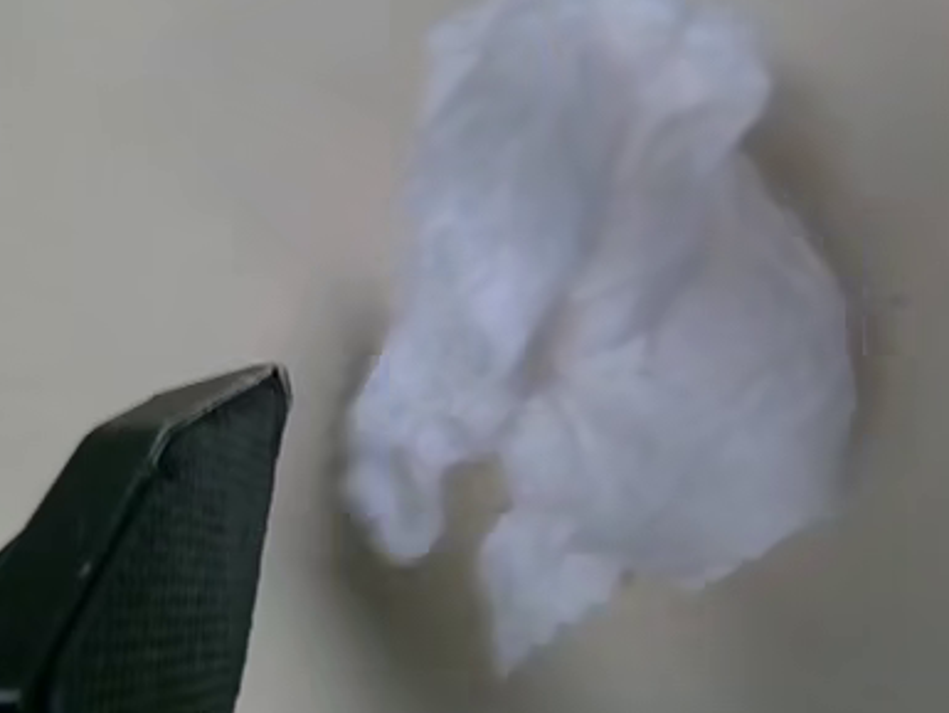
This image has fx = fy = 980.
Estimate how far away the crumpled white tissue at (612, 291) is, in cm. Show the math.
Real size ≈ 5.5 cm
Opposite edges: (365, 376), (801, 227)
Size in the image = √((801 - 365)² + (376 - 227)²) = 461 px
Distance from the camera = focal length × real size / size in the image = 980 × 5.5 / 461 = 11.7 cm
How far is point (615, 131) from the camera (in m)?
0.109
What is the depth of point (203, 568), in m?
0.076
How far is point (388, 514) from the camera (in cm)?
10.7
